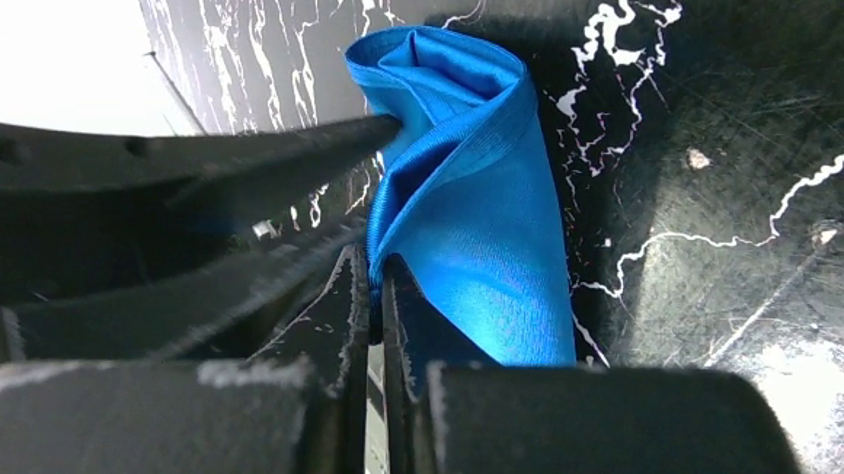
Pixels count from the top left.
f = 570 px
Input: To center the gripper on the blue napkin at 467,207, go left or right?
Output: right
